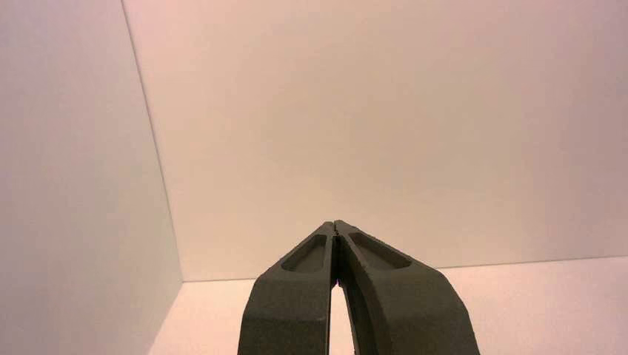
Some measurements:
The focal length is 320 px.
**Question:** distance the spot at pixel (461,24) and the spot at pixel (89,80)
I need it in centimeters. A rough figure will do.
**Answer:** 57cm

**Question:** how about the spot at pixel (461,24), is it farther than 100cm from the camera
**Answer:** no

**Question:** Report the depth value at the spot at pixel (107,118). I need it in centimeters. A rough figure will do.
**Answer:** 46cm

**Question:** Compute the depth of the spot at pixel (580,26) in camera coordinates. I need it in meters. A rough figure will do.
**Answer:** 0.53m

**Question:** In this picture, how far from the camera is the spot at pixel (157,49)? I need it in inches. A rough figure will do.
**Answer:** 21in

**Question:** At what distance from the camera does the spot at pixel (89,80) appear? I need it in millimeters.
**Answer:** 428mm

